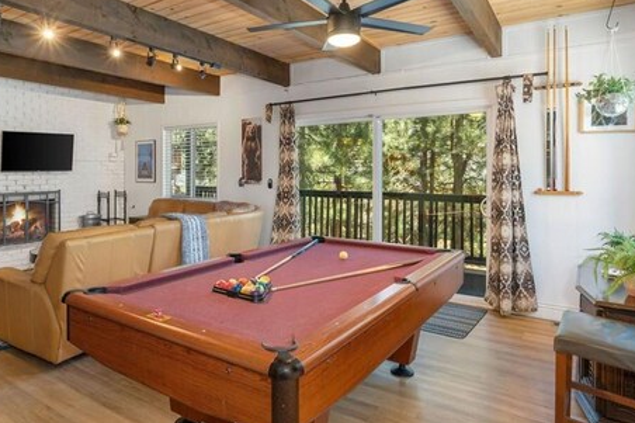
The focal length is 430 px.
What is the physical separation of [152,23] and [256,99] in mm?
2370

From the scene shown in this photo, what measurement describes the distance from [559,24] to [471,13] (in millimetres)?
1503

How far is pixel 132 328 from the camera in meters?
1.57

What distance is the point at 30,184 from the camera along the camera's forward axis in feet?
19.6

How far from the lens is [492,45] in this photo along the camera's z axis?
4029 millimetres

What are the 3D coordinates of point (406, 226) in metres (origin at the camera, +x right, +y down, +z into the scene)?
(1.07, 0.17, 5.48)

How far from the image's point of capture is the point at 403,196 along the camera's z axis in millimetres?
5381

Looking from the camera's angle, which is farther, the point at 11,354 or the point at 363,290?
the point at 11,354

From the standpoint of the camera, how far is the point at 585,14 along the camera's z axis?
4010mm

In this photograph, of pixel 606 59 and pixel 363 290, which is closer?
pixel 363 290

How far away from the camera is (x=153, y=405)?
8.54ft

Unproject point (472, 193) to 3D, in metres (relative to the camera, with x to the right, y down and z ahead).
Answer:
(1.73, -0.22, 5.07)

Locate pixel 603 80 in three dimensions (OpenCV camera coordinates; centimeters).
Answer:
(224, -105, 359)

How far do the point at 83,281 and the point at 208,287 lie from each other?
4.30 feet

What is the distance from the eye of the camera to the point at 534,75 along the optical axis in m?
4.22

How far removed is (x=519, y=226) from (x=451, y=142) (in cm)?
121

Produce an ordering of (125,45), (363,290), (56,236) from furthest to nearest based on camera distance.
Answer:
(125,45) → (56,236) → (363,290)

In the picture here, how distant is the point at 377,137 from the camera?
510cm

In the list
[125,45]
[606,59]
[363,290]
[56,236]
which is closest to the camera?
[363,290]

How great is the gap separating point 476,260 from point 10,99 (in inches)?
262

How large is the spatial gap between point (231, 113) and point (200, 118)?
2.08 ft

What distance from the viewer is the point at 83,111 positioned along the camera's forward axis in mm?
6608

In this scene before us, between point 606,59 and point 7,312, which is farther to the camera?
point 606,59
